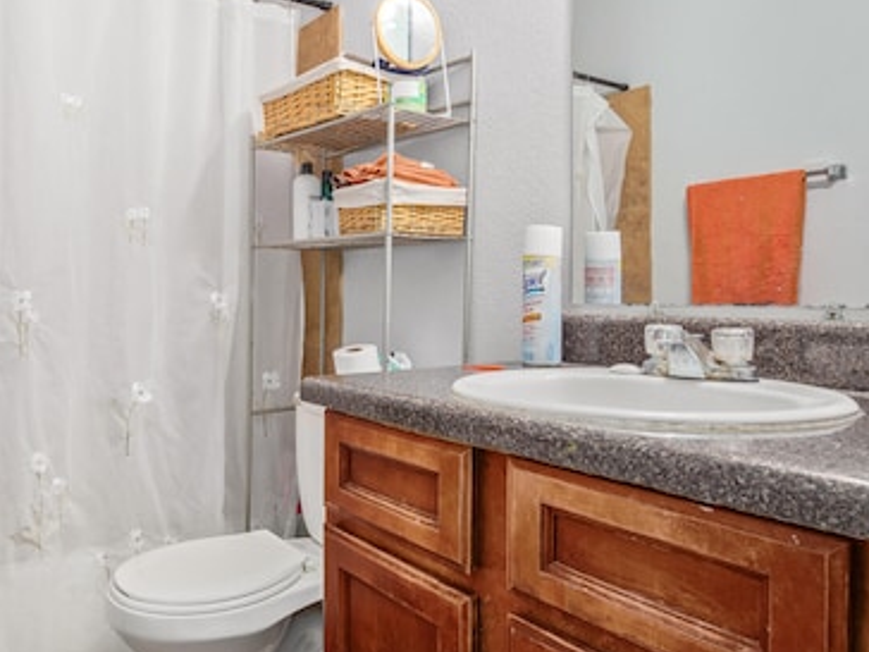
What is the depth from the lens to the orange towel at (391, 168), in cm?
153.9
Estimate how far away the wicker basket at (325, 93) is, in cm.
161.4
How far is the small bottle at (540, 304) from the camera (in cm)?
128.7
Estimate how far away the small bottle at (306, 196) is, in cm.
186.3
